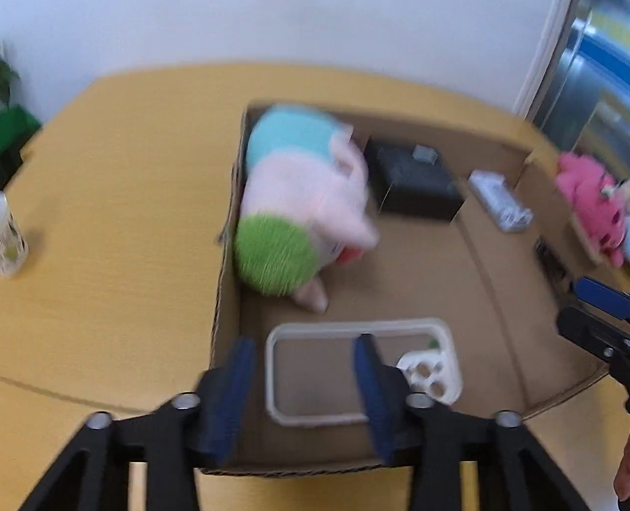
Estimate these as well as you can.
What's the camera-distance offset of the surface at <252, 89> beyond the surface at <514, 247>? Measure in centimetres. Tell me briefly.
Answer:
Estimated 19.6 cm.
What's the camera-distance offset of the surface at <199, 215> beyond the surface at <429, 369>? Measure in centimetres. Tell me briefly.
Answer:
Estimated 7.6 cm.
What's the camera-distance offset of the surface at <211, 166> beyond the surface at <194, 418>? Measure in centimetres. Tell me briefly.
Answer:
Estimated 27.6 cm.
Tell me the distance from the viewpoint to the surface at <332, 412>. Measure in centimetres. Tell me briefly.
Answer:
Maybe 18.9 cm.
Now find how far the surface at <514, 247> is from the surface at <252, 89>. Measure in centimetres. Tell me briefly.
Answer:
Approximately 52.8 cm.
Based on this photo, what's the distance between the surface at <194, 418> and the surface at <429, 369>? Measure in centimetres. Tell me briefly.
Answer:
roughly 19.7 cm
